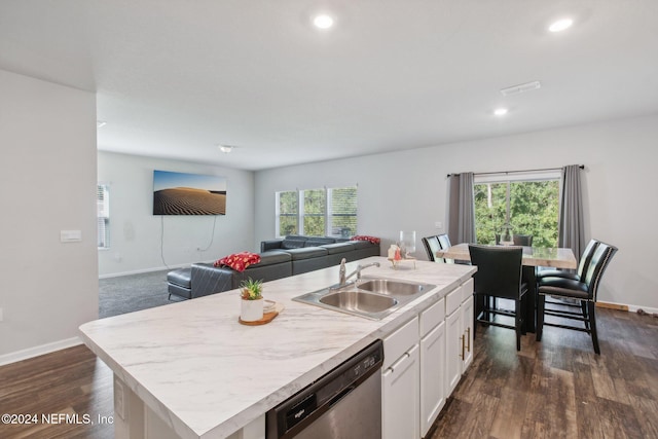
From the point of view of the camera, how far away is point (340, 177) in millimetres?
7020

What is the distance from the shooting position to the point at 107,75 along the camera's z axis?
2.79m

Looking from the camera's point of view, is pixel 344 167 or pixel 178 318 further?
pixel 344 167

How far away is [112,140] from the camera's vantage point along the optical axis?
5.15 metres

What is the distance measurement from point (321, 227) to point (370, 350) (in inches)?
247

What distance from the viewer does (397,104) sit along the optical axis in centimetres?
353

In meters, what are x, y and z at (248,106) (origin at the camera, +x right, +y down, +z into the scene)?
(-0.96, -1.35, 3.59)

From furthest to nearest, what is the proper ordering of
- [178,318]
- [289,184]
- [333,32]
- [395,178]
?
[289,184] → [395,178] → [333,32] → [178,318]

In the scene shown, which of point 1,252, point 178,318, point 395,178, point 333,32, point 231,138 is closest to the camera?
point 178,318

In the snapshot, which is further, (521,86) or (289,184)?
(289,184)

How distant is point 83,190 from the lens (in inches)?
120

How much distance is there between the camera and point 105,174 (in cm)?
605

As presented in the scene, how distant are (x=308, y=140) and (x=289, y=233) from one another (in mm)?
3487

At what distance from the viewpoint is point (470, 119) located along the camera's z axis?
13.4 feet

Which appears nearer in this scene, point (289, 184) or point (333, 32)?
point (333, 32)

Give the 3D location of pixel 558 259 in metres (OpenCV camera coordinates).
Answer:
(2.25, 0.39, 2.96)

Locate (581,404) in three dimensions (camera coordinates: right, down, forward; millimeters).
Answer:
(1741, 1276, 2078)

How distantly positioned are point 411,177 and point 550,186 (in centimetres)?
223

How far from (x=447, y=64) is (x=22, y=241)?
4.09 meters

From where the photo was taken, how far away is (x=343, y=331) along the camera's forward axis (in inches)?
46.3

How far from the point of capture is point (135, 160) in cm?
648

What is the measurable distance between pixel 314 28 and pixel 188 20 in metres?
0.84

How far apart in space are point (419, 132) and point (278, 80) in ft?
8.62
